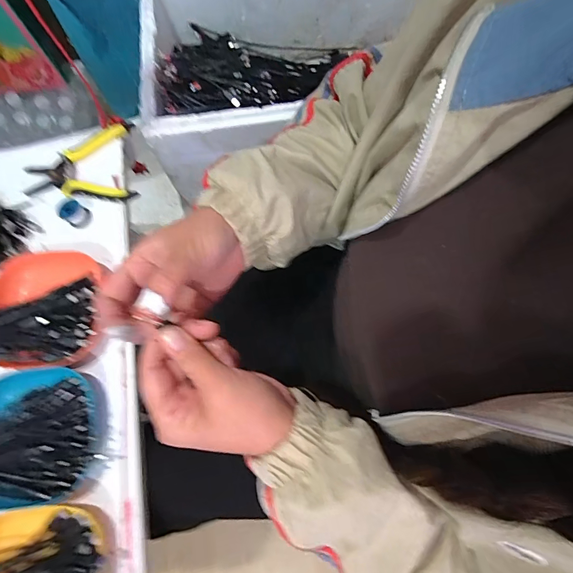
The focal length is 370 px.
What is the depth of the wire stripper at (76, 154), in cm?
50.9
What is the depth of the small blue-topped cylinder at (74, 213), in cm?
48.4
